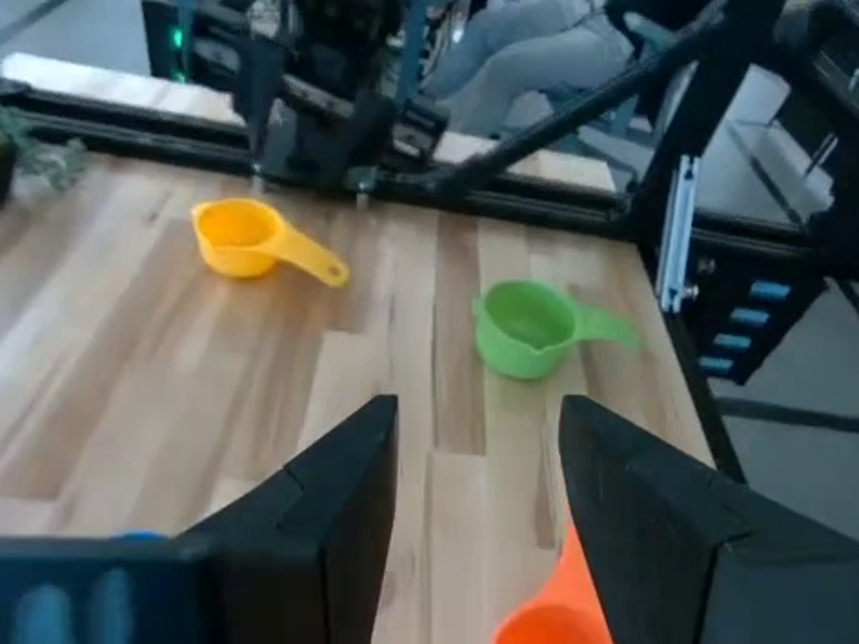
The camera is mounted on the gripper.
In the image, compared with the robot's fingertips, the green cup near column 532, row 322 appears higher.
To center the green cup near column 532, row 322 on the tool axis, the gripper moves 7 centimetres to the right and 12 centimetres down.
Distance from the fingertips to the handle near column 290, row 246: 41 centimetres.
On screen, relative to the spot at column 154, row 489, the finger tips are higher.
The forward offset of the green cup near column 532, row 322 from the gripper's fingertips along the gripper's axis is 37 centimetres.
